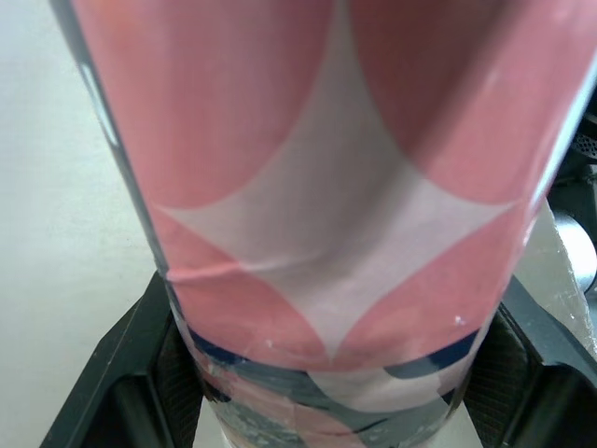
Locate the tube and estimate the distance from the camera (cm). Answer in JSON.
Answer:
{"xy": [327, 214], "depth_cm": 4.6}

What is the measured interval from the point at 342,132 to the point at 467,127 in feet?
0.05

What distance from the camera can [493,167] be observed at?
0.05 metres

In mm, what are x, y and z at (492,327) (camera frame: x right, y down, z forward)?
(35, 18, 65)

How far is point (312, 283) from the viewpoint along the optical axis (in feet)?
0.17

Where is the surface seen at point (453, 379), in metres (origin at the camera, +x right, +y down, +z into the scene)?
(0.027, 0.027, 0.063)

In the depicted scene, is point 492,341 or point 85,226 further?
point 85,226

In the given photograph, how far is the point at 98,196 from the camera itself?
0.12 metres

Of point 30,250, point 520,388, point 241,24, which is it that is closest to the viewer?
point 241,24

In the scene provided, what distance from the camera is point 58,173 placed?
12.0 cm

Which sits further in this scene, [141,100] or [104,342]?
[104,342]

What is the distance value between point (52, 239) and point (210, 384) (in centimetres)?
8.1

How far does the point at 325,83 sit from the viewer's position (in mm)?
38

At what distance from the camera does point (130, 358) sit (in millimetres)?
60

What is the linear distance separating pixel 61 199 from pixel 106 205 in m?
0.01

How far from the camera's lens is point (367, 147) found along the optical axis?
42 mm

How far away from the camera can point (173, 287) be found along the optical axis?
0.06 metres

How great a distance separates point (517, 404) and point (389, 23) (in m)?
0.06
